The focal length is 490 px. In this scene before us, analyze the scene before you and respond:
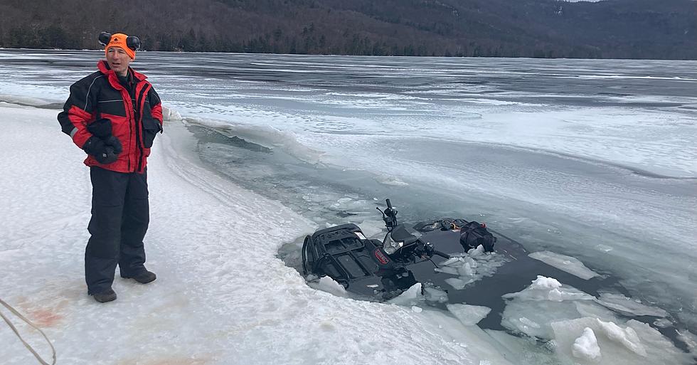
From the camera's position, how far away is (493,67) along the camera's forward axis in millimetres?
56250

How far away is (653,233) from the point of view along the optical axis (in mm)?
5324

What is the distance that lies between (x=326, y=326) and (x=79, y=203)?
3.61 metres

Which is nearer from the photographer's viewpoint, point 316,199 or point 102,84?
point 102,84

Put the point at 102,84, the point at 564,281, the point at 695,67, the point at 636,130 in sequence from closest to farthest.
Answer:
the point at 102,84
the point at 564,281
the point at 636,130
the point at 695,67

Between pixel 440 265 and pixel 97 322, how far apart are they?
286cm

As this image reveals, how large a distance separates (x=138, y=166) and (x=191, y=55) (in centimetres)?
7662

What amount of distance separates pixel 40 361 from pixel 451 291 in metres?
2.92

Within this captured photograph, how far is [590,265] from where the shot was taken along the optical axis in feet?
15.3

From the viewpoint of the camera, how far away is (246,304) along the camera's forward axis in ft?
11.1

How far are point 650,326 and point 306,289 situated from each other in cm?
257

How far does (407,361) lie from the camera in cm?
288

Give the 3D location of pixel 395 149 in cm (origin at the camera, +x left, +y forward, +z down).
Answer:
(-92, 943, -64)

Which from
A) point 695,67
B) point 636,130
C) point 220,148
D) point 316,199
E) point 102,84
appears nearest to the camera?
point 102,84

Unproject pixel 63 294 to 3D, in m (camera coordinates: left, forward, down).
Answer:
(1.96, 3.34, 0.77)

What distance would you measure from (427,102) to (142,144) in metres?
15.2

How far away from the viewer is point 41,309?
10.3 ft

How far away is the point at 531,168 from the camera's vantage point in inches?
321

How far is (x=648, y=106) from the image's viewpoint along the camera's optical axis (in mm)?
16859

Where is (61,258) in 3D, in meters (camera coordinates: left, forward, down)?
(2.32, 3.92, 0.61)

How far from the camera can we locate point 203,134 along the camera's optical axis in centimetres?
1063

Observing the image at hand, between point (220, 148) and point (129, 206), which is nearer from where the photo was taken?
point (129, 206)
